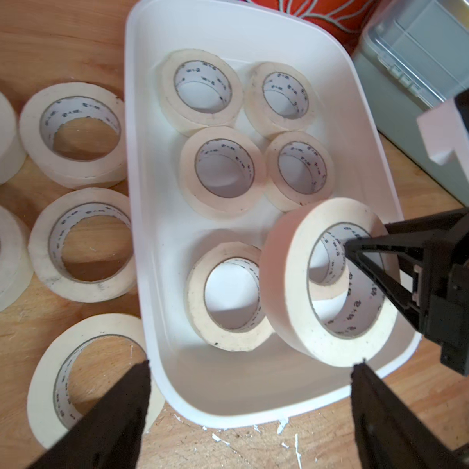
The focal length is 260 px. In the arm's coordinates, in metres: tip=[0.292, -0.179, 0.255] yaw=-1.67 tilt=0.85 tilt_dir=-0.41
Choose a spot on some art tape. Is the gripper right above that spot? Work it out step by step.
Art tape: pixel (87, 202)
Where the gripper would land: (180, 340)
Gap right in the image ≈ -0.111 m
Gap up in the image ≈ 0.132 m
Image right, in the arm's axes = (cos(yaw), sin(yaw)) = (cos(-1.67), sin(-1.67)) = (-0.099, -0.995)
Image up, in the arm's axes = (-sin(yaw), cos(yaw)) = (0.995, -0.099)
Move = gap right × image right + gap up × image up = -0.111 × (-0.099, -0.995) + 0.132 × (0.995, -0.099) = (0.142, 0.097) m
New position = tip + move = (0.292, -0.179) + (0.142, 0.097) = (0.434, -0.082) m
Length of the move = √(0.142² + 0.097²) = 0.172 m
Lined up (within 0.02 m)? 0.172 ≥ 0.02, so no
